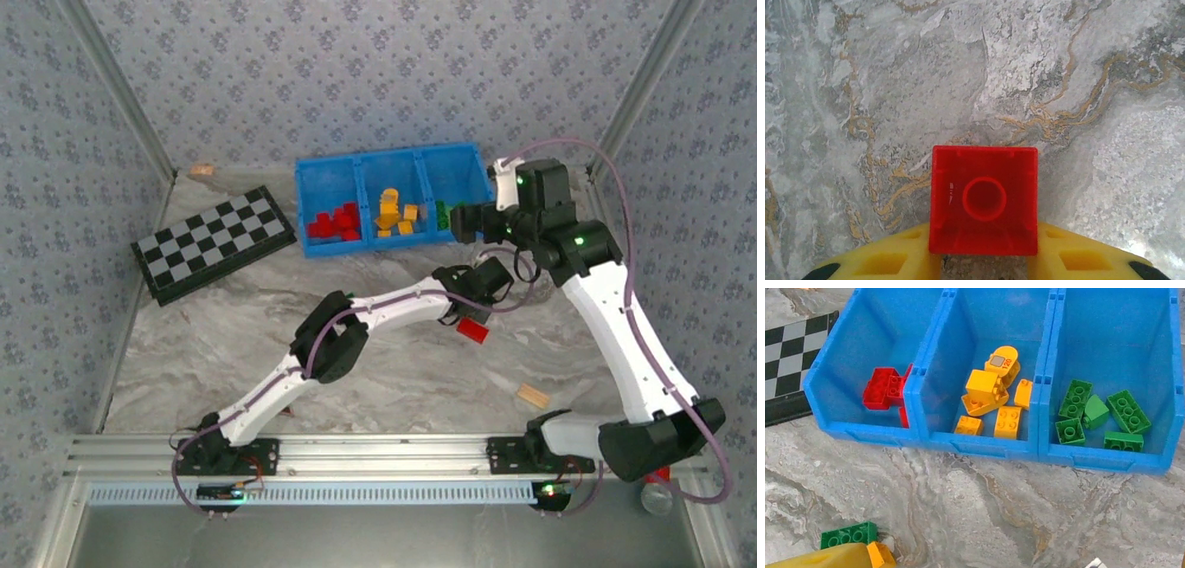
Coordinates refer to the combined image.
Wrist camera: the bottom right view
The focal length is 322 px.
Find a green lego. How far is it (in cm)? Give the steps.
Position in the image: (849, 534)
Edges: (820, 538), (878, 531)
Size in pixels = √((878 - 820)² + (538 - 531)²) = 58 px
Real size ≈ 7.0 cm
Depth = focal length × real size / size in pixels = 322 × 7.0 / 58 = 38.9 cm
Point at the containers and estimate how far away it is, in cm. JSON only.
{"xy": [1122, 328], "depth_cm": 47.4}
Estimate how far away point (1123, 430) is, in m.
0.43
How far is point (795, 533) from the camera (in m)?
0.43
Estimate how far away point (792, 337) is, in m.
0.55
